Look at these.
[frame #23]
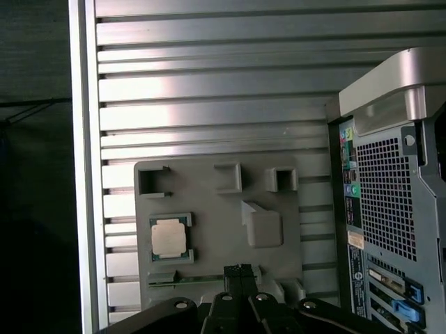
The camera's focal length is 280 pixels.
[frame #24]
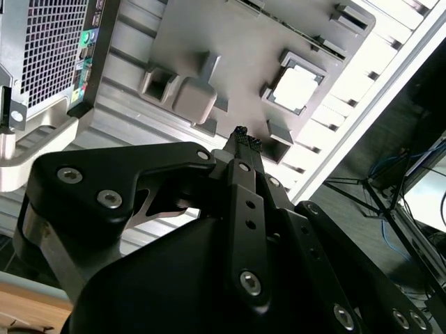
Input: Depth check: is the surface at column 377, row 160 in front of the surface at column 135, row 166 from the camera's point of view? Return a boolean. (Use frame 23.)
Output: true
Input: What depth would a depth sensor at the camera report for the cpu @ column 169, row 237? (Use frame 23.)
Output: Close to 35.3 centimeters.
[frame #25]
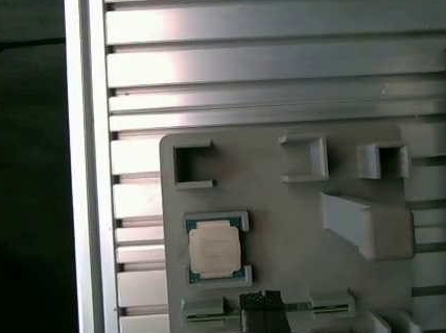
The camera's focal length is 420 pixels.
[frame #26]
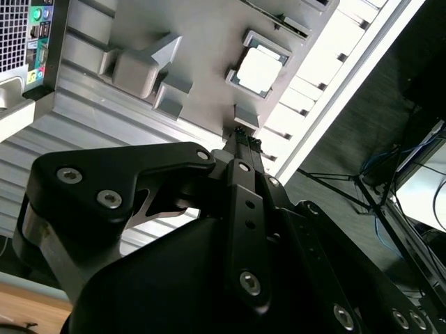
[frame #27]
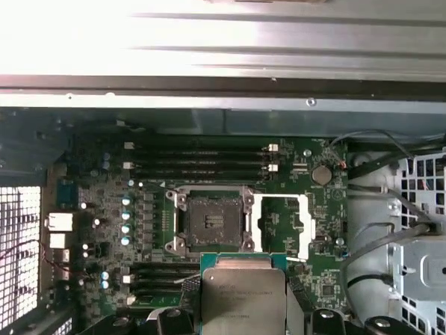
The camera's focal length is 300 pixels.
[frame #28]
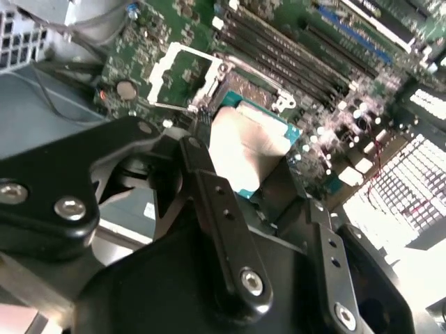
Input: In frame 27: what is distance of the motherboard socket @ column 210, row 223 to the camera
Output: It's about 31.2 centimeters away.
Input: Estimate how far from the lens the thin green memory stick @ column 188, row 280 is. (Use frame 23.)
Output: Its depth is about 35.5 centimeters.
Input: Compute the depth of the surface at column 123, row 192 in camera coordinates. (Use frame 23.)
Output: Close to 37.7 centimeters.
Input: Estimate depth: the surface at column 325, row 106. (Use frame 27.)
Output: Depth: 17.0 centimeters.
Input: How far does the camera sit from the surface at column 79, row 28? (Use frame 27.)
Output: Depth: 34.7 centimeters.
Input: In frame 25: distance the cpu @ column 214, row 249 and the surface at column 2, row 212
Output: Estimated: 109.0 centimeters.
